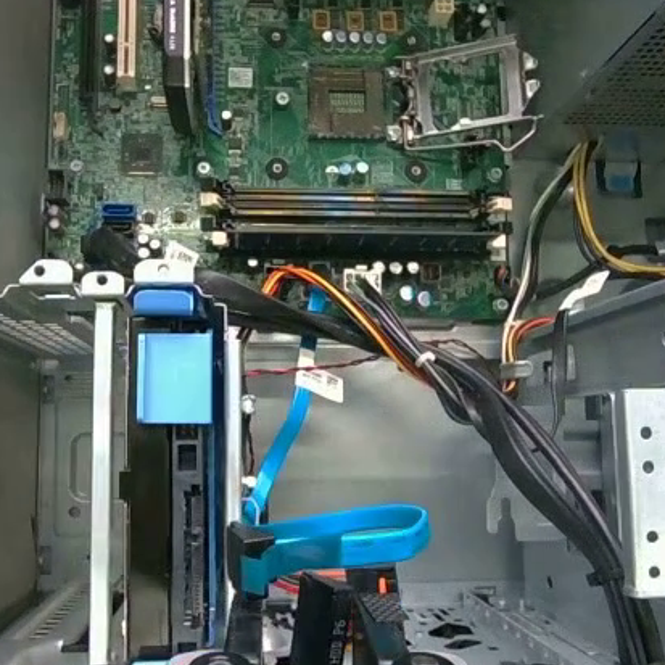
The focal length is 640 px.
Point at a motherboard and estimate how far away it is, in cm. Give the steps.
Position in the image: (229, 136)
Edges: (49, 151), (503, 151)
Span in pixels = 503 - 49 = 454 px
Real span ≈ 24.2 cm
Distance from the camera = focal length × real span / span in pixels = 640 × 24.2 / 454 = 34.1 cm
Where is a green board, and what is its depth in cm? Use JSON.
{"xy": [264, 58], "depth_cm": 34.5}
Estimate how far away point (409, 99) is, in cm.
34.1
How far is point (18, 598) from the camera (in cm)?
27.8
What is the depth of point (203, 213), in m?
0.33
